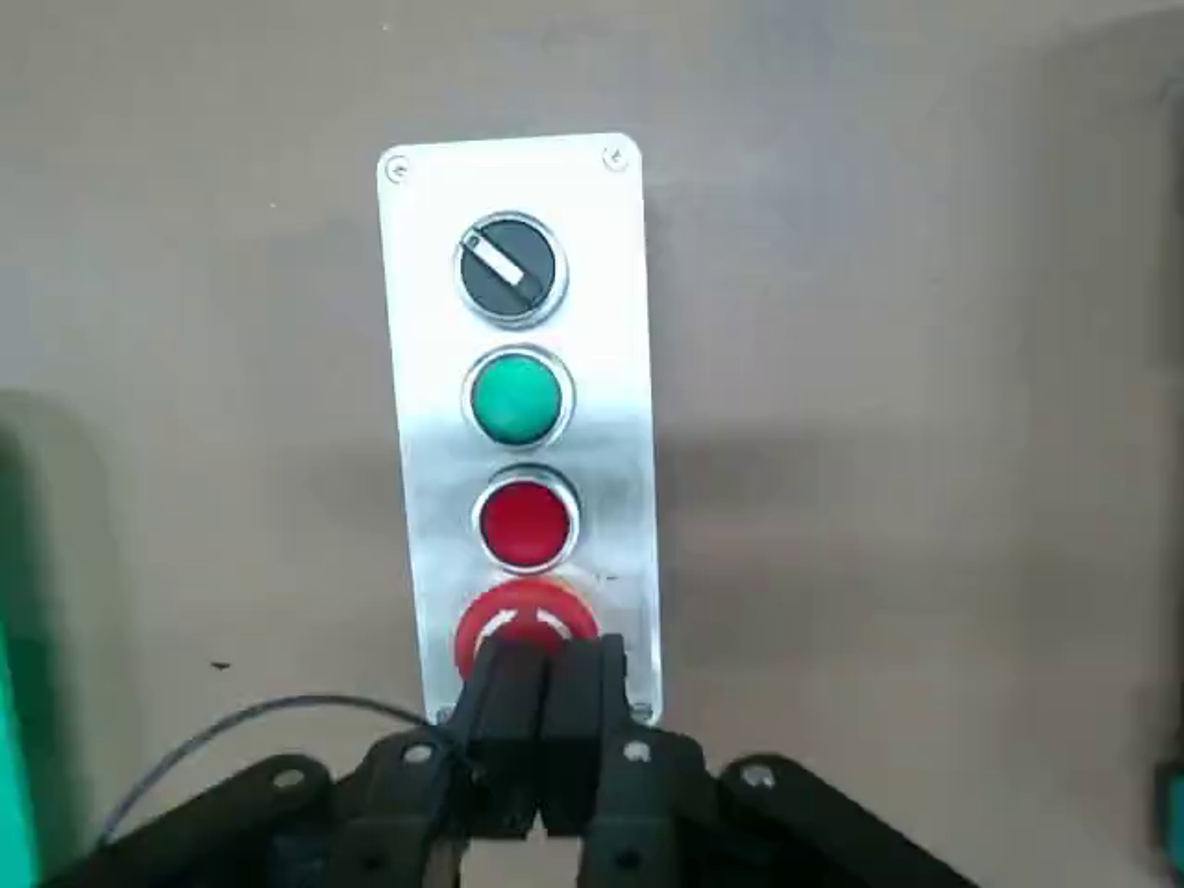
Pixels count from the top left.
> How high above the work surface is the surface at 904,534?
~0.0 centimetres.
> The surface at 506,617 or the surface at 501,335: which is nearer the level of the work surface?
The surface at 501,335.
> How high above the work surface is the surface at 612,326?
~6.8 centimetres.
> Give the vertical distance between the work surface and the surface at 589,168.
~6.7 centimetres.
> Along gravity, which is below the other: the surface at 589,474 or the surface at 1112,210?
The surface at 1112,210.
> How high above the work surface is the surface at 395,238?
~6.8 centimetres.
